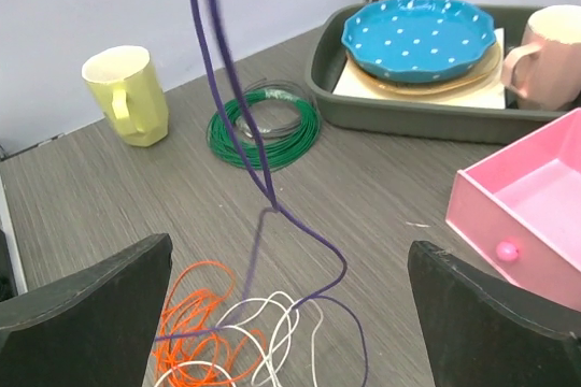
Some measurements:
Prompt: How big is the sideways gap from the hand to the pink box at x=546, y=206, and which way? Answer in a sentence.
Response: It comes to 10.3 inches right.

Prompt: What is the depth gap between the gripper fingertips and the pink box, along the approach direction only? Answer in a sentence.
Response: The pink box is 7.6 inches ahead.

